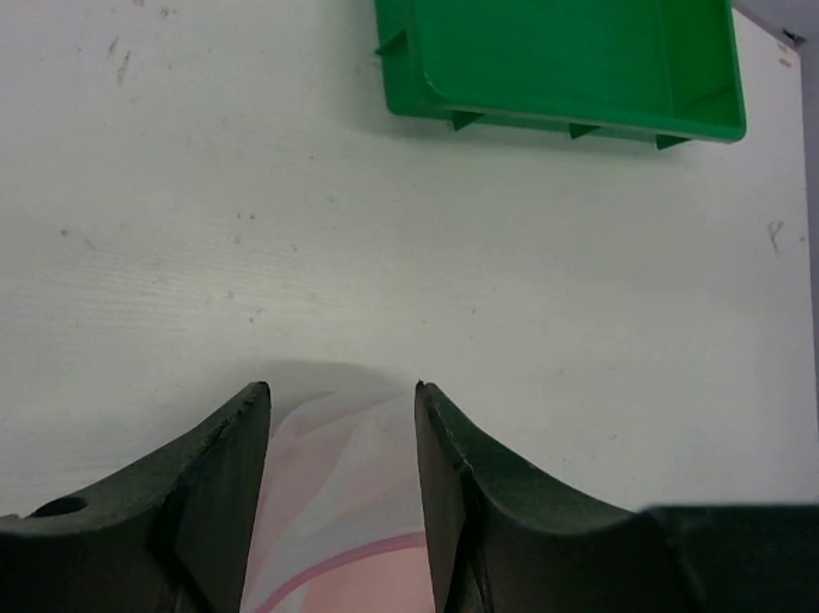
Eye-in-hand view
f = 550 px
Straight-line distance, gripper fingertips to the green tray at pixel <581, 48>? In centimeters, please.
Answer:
Approximately 44.3 centimeters.
